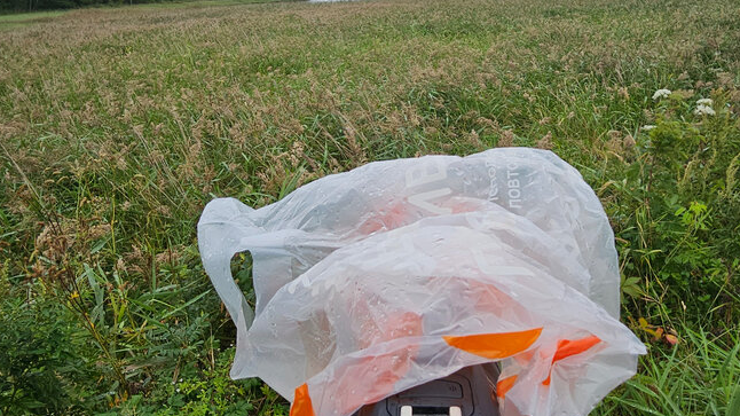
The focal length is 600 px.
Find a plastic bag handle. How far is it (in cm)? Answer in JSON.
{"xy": [222, 258], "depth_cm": 27.4}
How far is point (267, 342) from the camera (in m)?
0.24
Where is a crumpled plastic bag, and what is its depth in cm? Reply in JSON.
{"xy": [425, 288], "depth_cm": 21.7}
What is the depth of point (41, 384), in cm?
25.9
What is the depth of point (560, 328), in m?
0.21
